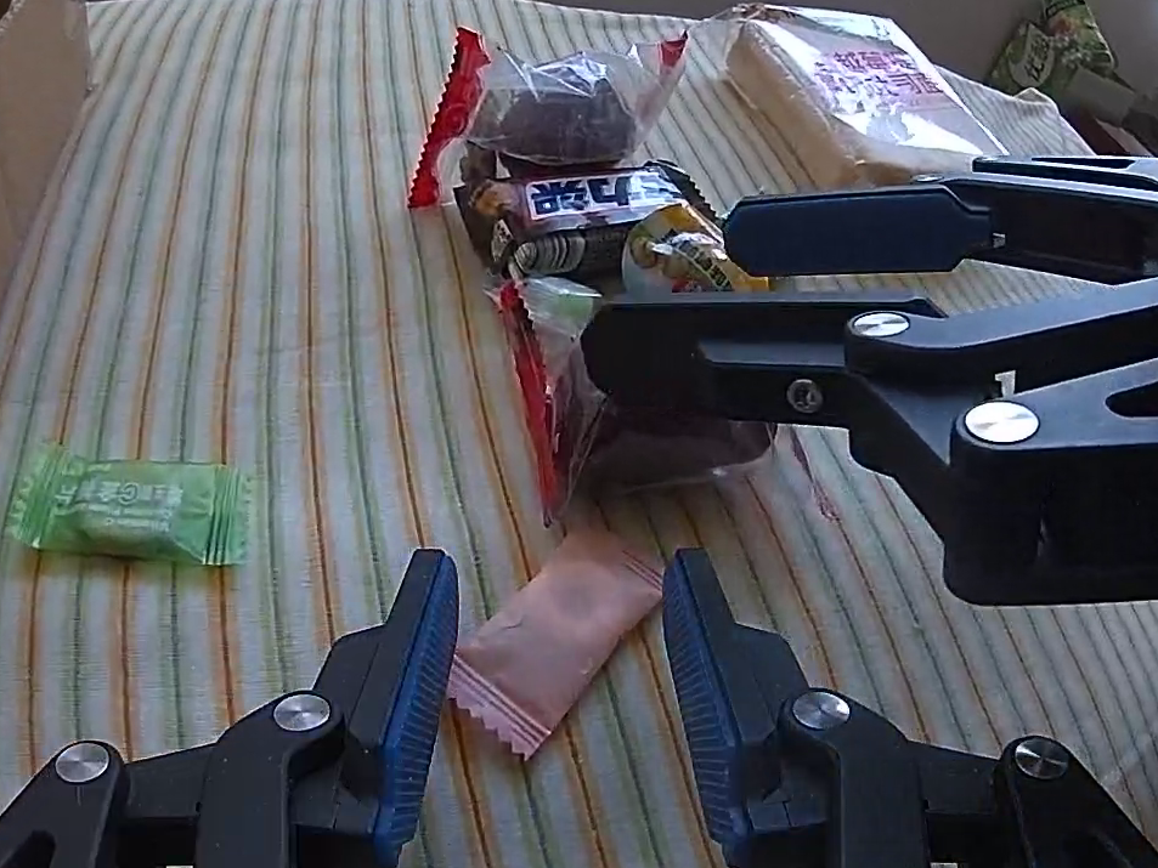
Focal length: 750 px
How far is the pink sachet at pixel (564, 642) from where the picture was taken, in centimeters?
Roughly 13.0 centimeters.
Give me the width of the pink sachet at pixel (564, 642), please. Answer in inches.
0.8 inches or so.
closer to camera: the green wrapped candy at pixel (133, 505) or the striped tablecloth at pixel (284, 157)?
The green wrapped candy is nearer the lens.
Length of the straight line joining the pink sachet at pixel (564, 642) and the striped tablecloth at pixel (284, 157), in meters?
About 0.159 meters.
